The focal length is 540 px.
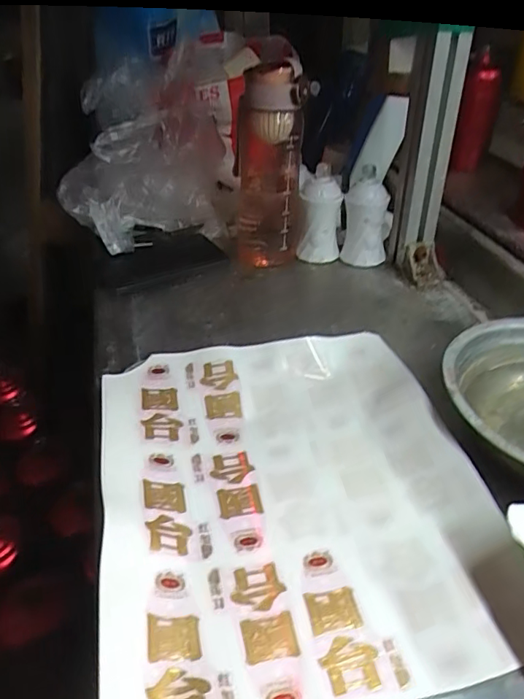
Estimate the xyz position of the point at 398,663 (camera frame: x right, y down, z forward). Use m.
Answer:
(0.077, 0.178, 0.304)

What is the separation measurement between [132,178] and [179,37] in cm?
46.5

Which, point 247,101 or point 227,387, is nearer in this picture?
point 227,387

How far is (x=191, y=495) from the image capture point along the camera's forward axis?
1.308 ft

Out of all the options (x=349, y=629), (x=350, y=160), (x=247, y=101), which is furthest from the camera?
(x=350, y=160)

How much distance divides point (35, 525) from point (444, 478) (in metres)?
0.499

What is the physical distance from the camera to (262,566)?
35.3cm

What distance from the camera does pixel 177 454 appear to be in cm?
42.6

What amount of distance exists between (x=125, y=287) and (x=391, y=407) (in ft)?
1.128

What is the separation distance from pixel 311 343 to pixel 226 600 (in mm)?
260

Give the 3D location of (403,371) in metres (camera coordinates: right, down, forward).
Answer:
(0.131, 0.020, 0.493)

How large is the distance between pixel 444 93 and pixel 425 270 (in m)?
0.201

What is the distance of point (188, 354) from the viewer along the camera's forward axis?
51.0 centimetres

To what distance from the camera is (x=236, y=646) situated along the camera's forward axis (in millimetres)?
310

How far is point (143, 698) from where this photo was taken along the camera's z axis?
27.6 cm

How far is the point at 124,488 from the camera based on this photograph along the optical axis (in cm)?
37.1

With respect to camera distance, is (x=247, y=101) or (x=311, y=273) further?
(x=311, y=273)

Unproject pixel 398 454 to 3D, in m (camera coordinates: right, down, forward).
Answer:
(0.110, 0.084, 0.432)

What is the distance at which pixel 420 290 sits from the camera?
2.173ft

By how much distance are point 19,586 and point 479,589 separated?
0.493 metres

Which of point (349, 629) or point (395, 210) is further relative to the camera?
point (395, 210)

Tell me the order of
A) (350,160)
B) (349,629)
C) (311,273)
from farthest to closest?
(350,160), (311,273), (349,629)

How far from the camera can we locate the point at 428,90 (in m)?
0.583
